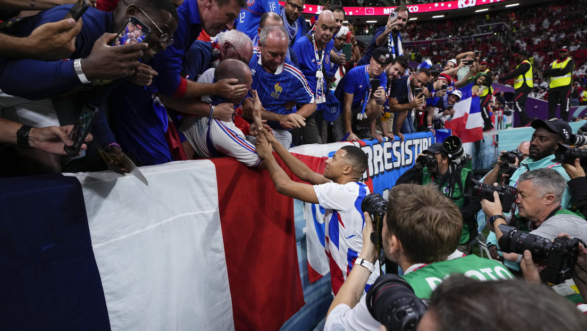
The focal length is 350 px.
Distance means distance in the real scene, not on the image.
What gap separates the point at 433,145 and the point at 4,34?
16.0 feet

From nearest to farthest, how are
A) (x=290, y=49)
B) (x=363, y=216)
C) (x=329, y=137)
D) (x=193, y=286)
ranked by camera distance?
(x=193, y=286) → (x=363, y=216) → (x=290, y=49) → (x=329, y=137)

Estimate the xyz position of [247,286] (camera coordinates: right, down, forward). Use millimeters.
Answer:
(-329, 865, 2533)

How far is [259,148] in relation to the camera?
2.71 meters

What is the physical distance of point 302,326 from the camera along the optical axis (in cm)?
321

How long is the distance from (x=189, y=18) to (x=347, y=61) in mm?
3956

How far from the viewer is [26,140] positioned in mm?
1366

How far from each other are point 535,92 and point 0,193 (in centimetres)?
2076

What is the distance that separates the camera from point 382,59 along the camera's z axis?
206 inches

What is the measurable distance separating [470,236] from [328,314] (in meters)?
3.72

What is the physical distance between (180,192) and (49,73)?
0.91 metres

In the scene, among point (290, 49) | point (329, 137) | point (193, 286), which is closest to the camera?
point (193, 286)

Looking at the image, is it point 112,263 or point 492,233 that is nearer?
point 112,263

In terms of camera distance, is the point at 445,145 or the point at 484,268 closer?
the point at 484,268

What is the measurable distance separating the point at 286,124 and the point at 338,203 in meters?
1.00

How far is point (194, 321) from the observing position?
2043 mm

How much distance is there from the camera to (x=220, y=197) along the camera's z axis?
2352 mm

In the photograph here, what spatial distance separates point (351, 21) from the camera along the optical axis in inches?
1003

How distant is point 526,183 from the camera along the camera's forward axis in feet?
9.01

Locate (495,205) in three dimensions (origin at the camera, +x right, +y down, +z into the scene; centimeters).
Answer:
(150, 29, 264)

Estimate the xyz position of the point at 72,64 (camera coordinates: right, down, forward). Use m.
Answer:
(-0.84, -0.38, 1.34)

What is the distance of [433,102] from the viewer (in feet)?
27.5

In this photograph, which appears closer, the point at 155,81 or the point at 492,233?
the point at 155,81
